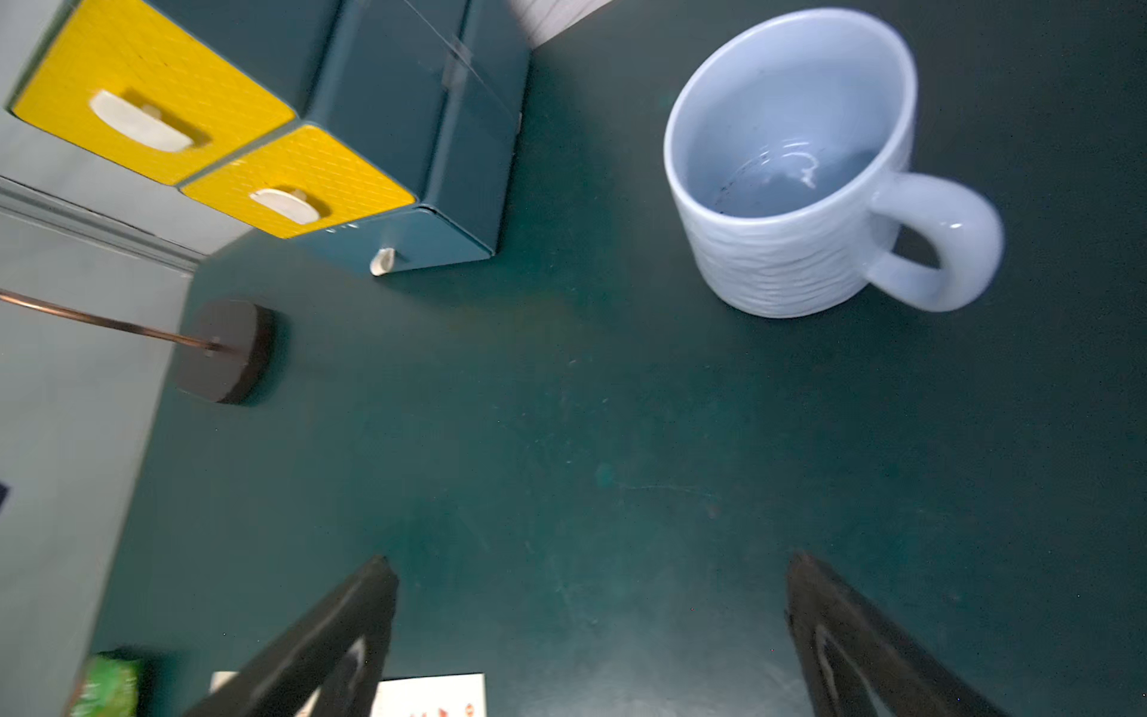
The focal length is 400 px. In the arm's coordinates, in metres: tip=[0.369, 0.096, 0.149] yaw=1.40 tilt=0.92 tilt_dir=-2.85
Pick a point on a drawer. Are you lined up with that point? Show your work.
Drawer: pixel (328, 187)
Where the gripper would land, going straight down: (717, 541)
Gap right in the picture ~ -0.208 m
Gap up in the picture ~ 0.203 m
Picture right, in the arm's axes = (cos(yaw), sin(yaw)) = (cos(1.40), sin(1.40)) = (0.170, 0.985)
Picture up, in the arm's axes = (-sin(yaw), cos(yaw)) = (-0.985, 0.170)
Move = gap right * picture right + gap up * picture up = -0.208 * (0.170, 0.985) + 0.203 * (-0.985, 0.170) = (-0.235, -0.170) m
Target = tip + move = (0.369, 0.096) + (-0.235, -0.170) = (0.134, -0.074) m
Distance to move = sqrt((-0.235)**2 + (-0.170)**2) = 0.290 m
Lined up (within 0.02 m)? 0.290 >= 0.02, so no
